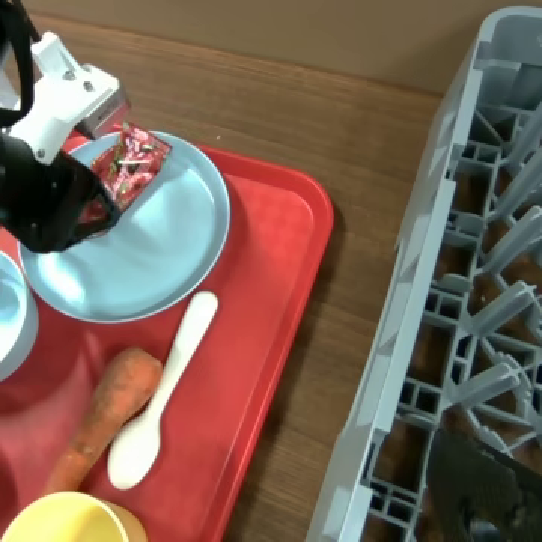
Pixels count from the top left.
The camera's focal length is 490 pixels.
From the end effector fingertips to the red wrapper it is 33.3 cm.
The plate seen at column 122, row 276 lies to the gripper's left.
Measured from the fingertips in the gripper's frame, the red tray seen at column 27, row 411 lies 13.9 cm left, 18.5 cm down and 22.5 cm forward.
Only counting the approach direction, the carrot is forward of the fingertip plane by 20.5 cm.
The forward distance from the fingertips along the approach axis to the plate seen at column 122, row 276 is 29.8 cm.
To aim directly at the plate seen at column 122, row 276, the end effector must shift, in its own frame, down.
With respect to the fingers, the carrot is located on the left.
